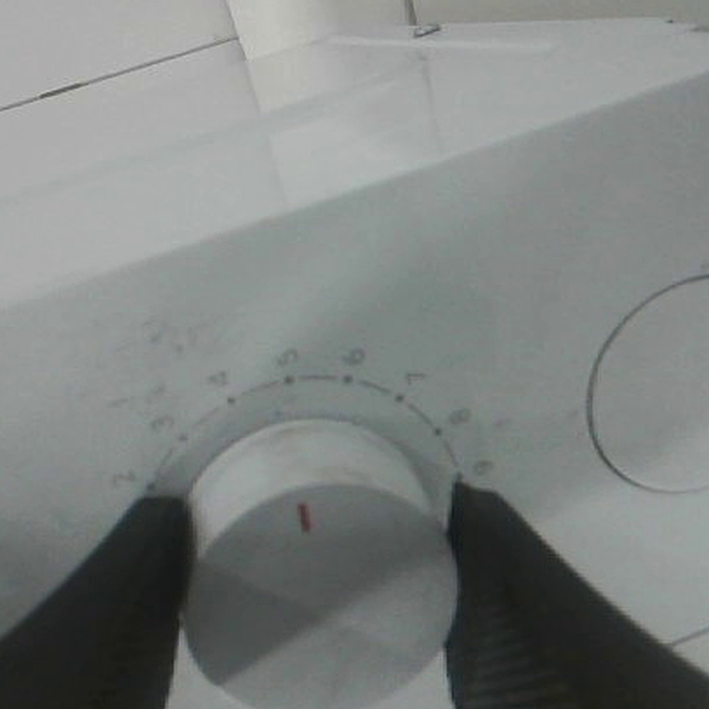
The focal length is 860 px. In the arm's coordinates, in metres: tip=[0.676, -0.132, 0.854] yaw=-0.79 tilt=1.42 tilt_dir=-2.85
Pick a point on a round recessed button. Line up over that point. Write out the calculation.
Round recessed button: pixel (697, 388)
Where the gripper would land: (312, 560)
Offset right in the picture ~ -0.005 m (as if seen from straight overhead; perspective puts the point's pixel right of the landing spot)
Offset up in the picture ~ -0.006 m (as if seen from straight overhead; perspective puts the point's pixel above the landing spot)
Picture right, in the arm's axes = (cos(yaw), sin(yaw)) = (cos(-0.79), sin(-0.79)) = (0.704, -0.710)
Picture up, in the arm's axes = (-sin(yaw), cos(yaw)) = (0.710, 0.704)
Move = offset right * picture right + offset up * picture up = -0.005 * (0.704, -0.710) + (-0.006) * (0.710, 0.704) = (-0.008, -0.001) m
New position = tip + move = (0.676, -0.132) + (-0.008, -0.001) = (0.668, -0.133) m
Distance to move = sqrt((-0.008)**2 + (-0.001)**2) = 0.008 m
Already lined up (within 0.02 m)? 0.008 < 0.02, so yes
